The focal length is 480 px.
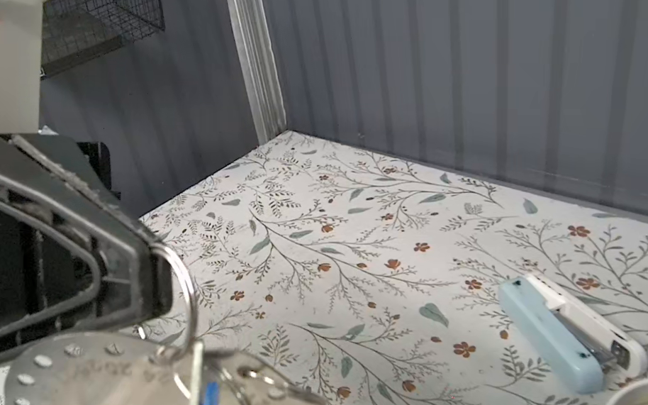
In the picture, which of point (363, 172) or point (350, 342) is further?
point (363, 172)

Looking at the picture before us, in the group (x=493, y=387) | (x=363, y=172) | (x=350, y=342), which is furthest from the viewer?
(x=363, y=172)

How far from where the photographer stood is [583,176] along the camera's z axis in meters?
0.634

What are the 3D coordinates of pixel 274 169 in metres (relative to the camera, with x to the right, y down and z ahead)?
(-0.090, -0.052, 0.804)

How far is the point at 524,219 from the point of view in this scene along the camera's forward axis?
596 mm

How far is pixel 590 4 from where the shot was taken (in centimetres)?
54.8

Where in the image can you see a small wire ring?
[184, 300]

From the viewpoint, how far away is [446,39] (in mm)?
663

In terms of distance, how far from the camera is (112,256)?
3.89 inches

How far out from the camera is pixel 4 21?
132mm

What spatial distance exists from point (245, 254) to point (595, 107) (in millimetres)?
406

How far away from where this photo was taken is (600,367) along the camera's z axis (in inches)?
15.90

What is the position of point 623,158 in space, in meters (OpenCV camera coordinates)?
(0.296, -0.042, 0.596)

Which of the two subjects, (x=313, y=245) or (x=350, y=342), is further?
(x=313, y=245)

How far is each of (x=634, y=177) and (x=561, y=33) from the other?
0.160 m

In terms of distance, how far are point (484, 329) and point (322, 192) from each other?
303 mm

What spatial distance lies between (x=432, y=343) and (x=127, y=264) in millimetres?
410

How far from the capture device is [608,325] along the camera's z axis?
430 mm
